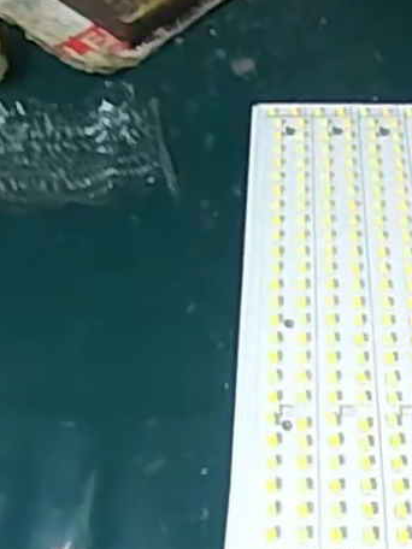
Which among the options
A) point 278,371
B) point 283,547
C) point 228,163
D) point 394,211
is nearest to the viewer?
point 283,547

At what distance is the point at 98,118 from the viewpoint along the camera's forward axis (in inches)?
14.95

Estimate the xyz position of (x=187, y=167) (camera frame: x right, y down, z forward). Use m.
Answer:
(-0.008, -0.044, 0.367)

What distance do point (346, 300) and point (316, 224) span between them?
33 mm

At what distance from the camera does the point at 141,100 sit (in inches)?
15.13

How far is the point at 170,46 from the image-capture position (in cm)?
41.1

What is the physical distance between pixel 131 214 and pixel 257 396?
110mm

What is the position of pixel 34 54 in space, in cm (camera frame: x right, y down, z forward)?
(-7.9, -10.2, 40.7)

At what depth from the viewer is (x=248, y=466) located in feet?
0.859

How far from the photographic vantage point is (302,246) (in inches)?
11.96

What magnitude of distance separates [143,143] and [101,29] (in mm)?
80

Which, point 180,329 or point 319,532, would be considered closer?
point 319,532

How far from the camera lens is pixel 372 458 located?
0.850 feet

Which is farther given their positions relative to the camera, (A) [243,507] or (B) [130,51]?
(B) [130,51]

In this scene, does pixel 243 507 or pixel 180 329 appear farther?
pixel 180 329

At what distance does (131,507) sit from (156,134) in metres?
0.158

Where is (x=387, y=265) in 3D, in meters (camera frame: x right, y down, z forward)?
(0.062, -0.003, 0.297)

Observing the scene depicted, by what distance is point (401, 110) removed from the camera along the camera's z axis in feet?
1.111

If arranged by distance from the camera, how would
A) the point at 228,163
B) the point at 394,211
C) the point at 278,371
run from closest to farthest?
the point at 278,371, the point at 394,211, the point at 228,163

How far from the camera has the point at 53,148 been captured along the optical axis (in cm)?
37.1

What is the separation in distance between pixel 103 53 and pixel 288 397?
20.3 centimetres

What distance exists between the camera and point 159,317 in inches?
12.86

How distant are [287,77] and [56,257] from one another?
138mm
